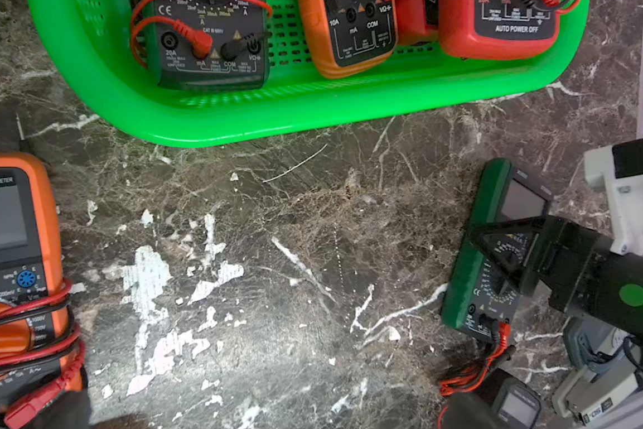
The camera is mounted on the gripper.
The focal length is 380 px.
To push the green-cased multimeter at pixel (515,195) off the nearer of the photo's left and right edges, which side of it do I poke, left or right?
left
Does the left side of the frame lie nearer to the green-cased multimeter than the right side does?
no
